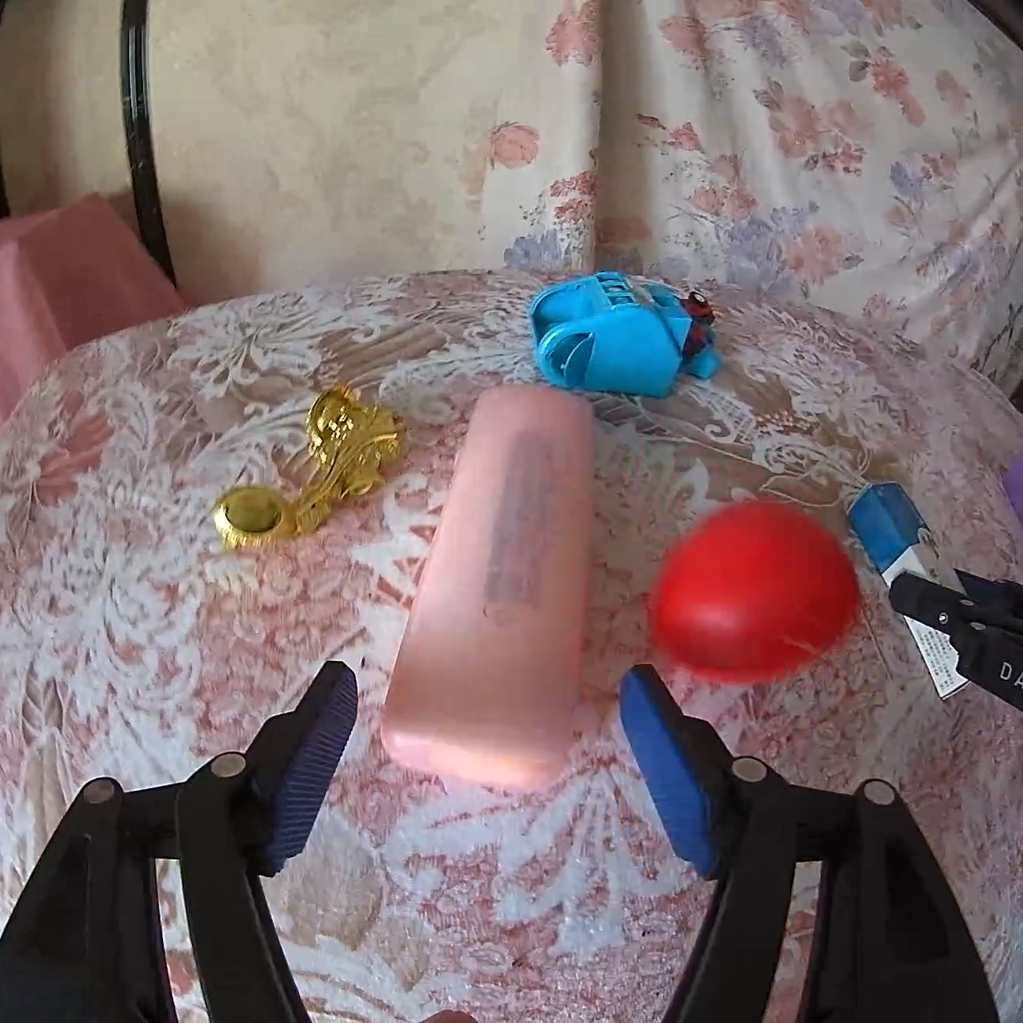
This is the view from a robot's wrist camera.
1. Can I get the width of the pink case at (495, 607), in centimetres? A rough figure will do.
5
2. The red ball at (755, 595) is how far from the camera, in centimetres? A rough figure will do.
13
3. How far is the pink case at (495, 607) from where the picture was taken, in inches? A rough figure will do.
5
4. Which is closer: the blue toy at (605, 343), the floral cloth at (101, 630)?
floral cloth
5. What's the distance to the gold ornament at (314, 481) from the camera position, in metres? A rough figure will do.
0.19
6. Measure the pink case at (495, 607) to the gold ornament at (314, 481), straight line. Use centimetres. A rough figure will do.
11
